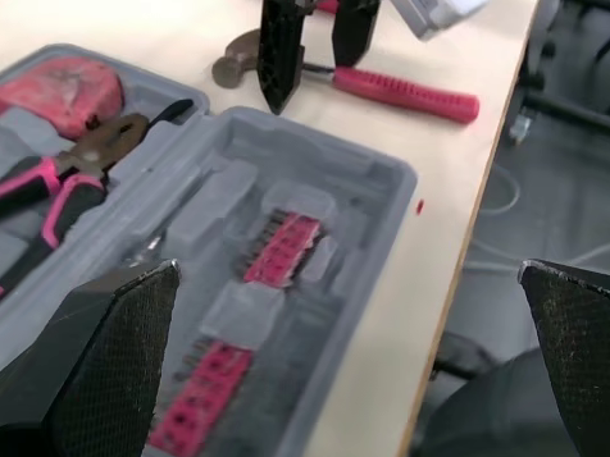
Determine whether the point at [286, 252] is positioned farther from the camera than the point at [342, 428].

yes

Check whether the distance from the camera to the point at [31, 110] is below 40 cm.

yes

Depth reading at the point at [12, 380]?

Roughly 5.9 cm.

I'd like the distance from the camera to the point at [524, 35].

It's 44.8 cm away.

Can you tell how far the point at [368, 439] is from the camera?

19.8 cm from the camera.

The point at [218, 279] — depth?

Roughly 22.7 cm.

